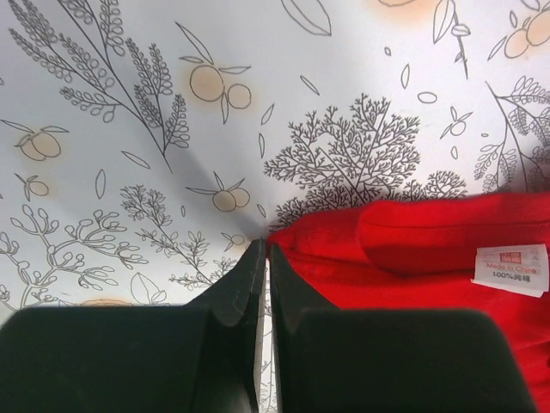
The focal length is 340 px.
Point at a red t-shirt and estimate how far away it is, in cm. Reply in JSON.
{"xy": [430, 249], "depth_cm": 15.0}
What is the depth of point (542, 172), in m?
0.14
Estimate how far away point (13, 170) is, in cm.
12.0
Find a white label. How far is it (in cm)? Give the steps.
Location: (511, 268)
Opposite edges: (510, 246), (510, 292)
Apparent size = 292 - 246 = 46 px
True size ≈ 1.9 cm
Distance = focal length × true size / apparent size = 340 × 1.9 / 46 = 14.0 cm
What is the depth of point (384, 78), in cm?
11.1
